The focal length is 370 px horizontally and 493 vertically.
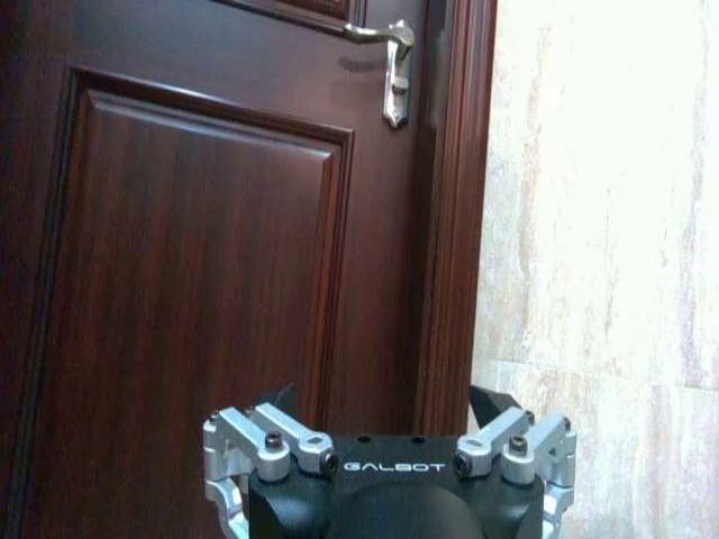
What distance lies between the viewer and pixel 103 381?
529 millimetres

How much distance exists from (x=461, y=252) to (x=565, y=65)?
303mm

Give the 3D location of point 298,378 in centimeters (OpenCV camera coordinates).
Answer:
(-10.4, 12.3, 58.4)

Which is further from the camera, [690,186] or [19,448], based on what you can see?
[690,186]

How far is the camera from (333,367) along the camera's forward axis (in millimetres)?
594

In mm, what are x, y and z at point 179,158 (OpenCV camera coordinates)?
(-281, -134, 560)

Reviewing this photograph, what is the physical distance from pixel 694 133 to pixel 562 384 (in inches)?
16.38

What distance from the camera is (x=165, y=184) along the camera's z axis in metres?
0.56

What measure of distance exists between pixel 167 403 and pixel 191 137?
30.4 cm

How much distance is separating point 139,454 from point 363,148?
0.49 m

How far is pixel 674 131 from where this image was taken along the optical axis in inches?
24.71

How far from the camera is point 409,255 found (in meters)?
0.61

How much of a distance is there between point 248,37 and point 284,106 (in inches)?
3.86

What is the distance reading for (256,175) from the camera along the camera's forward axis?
583 mm

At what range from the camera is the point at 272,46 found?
0.59 meters

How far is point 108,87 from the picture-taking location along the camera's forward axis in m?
0.54

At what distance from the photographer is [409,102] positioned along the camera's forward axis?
2.070ft

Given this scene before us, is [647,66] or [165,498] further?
[647,66]

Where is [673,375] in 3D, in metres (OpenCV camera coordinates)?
(0.511, 0.123, 0.606)

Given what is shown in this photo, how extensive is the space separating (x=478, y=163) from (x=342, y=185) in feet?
0.71

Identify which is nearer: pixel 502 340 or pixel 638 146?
pixel 502 340
